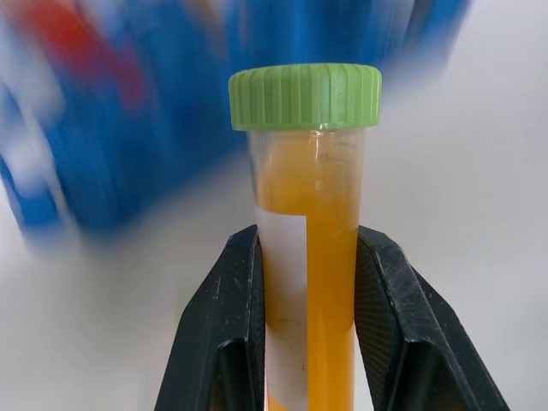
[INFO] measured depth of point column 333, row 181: 0.07 m
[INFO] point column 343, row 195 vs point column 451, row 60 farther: point column 451, row 60
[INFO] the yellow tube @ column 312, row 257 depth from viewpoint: 0.08 m
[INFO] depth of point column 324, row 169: 0.07 m
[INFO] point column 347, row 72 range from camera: 0.07 m
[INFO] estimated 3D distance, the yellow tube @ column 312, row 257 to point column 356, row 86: 0.04 m
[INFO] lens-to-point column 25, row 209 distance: 0.17 m
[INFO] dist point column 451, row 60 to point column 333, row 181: 0.14 m
